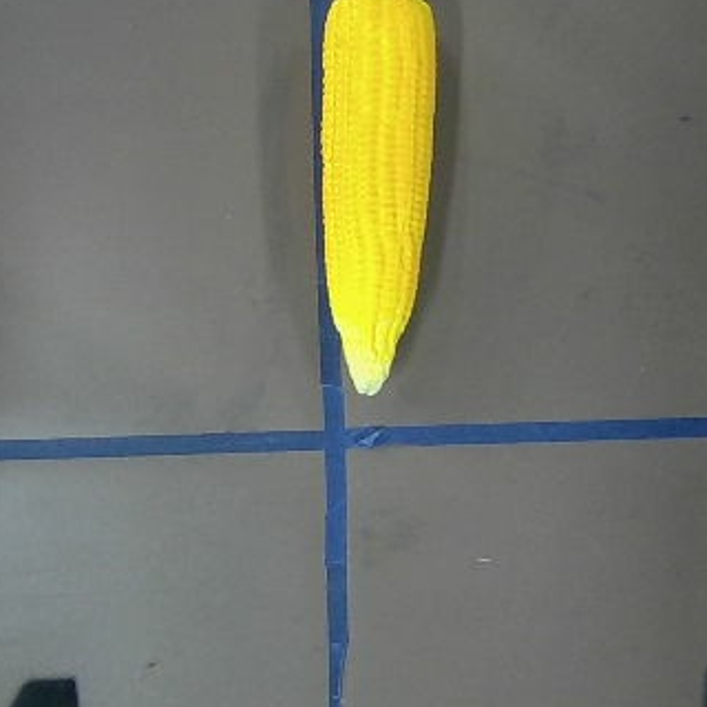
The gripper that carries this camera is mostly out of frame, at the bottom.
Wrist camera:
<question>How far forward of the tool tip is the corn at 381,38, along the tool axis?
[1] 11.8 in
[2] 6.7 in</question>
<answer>1</answer>
